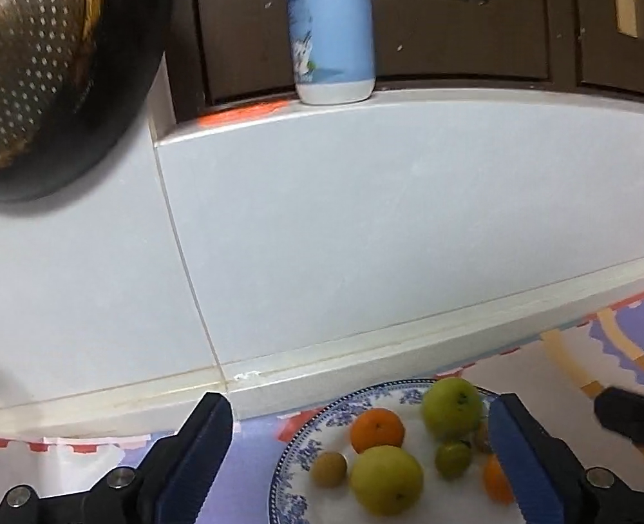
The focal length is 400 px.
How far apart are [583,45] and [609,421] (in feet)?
1.346

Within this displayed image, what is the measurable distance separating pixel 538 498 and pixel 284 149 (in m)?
0.242

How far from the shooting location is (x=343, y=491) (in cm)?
25.4

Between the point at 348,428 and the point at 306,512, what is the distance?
0.274 ft

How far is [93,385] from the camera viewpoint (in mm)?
302

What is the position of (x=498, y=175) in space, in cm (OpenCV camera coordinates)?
(14.3, -7.3, 29.6)

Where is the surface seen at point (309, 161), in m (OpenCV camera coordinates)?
(-0.009, -0.069, 0.265)

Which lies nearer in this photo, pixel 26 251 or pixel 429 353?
pixel 26 251

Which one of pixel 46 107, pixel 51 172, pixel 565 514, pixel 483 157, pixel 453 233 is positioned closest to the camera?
pixel 565 514

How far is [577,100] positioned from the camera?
1.003 ft

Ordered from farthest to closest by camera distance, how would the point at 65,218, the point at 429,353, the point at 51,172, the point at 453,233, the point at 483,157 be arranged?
the point at 429,353 > the point at 453,233 > the point at 483,157 > the point at 65,218 > the point at 51,172

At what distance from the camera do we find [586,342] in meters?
0.345

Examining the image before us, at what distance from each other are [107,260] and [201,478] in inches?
8.82

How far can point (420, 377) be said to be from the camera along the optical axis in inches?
13.53

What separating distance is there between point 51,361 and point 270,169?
25.1 cm

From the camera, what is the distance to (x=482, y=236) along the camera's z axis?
12.51 inches

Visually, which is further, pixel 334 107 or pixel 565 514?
pixel 334 107

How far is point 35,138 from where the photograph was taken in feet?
0.597

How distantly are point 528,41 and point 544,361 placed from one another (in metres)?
0.324

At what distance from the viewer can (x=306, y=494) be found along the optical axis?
0.251 metres

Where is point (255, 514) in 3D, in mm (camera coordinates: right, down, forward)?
(-53, 182, 245)

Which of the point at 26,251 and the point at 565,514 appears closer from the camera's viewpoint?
the point at 565,514

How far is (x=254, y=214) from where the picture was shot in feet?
0.894
